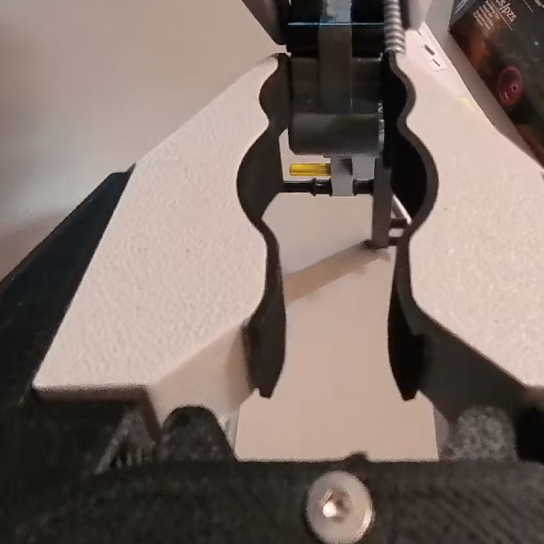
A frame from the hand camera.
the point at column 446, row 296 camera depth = 3 in
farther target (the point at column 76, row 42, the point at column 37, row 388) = the point at column 76, row 42
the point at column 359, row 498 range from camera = 2 in
